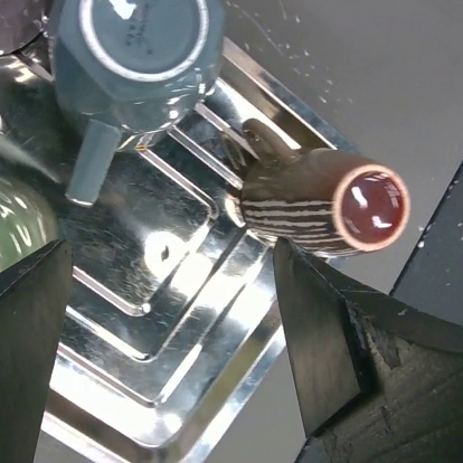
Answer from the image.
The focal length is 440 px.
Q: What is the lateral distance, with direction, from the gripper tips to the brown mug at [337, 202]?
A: Right: 7.8 cm
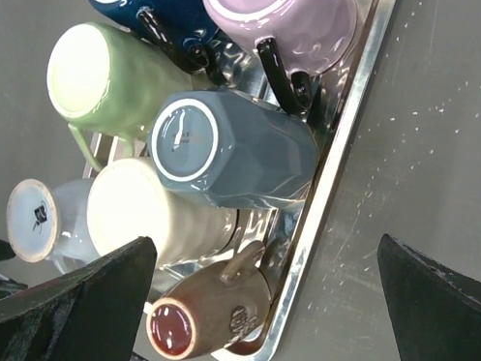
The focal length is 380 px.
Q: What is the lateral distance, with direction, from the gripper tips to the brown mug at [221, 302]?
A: Left: 3.5 cm
